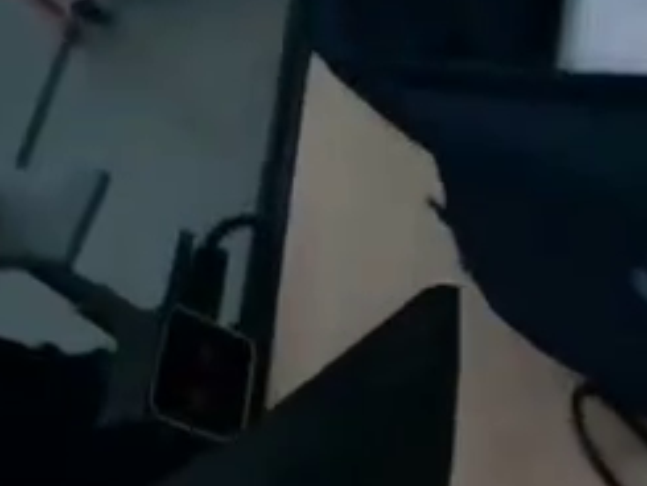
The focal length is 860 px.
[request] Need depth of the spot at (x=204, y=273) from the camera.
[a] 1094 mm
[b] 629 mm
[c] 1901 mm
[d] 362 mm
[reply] d
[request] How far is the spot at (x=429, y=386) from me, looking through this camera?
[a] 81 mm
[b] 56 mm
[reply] a
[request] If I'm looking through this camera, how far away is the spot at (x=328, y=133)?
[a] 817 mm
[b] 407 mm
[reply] b
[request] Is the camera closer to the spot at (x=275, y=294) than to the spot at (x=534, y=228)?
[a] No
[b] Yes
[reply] a
